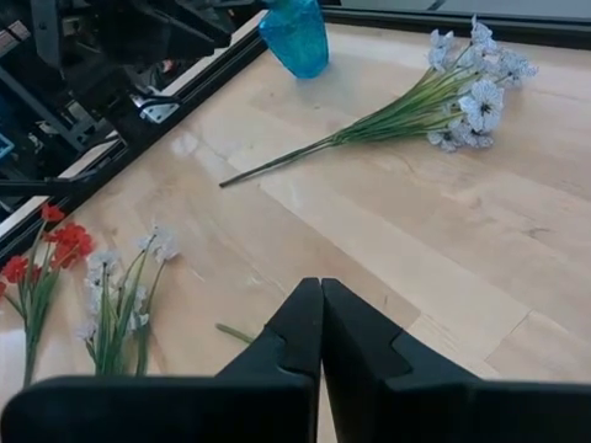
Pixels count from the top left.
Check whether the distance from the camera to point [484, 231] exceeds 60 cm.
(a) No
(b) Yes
a
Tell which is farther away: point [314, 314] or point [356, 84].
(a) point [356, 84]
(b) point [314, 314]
a
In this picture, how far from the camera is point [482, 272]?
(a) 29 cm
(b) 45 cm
a
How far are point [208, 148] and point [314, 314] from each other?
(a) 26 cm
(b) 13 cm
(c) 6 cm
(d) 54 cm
d
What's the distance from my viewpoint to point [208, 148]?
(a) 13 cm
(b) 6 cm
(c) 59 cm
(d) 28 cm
c
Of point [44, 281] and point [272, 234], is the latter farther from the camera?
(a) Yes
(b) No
b
